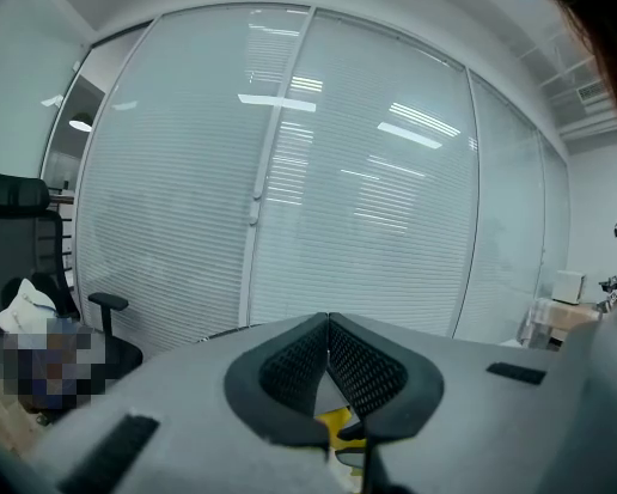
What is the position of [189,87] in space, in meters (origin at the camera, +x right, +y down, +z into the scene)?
(-0.571, -0.703, 0.565)

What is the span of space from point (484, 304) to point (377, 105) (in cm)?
128.7

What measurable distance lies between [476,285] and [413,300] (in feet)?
1.499

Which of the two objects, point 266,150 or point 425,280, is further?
point 425,280

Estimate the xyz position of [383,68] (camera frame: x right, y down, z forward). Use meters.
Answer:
(0.362, -0.893, 0.603)

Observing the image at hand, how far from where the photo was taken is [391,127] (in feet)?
2.125

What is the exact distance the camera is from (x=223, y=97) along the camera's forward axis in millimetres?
588

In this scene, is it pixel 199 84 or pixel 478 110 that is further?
pixel 478 110

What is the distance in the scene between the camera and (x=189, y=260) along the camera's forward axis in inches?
26.47

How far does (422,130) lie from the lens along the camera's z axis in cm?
65.5

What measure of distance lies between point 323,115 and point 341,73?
269mm

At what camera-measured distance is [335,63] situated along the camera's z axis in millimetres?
592

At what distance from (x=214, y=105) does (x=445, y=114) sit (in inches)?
45.22

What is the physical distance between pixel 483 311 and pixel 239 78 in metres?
1.832

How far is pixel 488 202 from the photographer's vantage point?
720 mm

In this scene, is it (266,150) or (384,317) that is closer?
(266,150)

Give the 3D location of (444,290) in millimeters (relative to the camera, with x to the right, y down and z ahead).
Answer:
(674, 235, 764)

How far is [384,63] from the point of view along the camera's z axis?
59.8cm

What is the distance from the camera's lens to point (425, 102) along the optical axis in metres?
0.635

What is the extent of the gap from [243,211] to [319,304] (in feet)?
1.551

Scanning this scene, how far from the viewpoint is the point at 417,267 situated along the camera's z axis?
736 mm
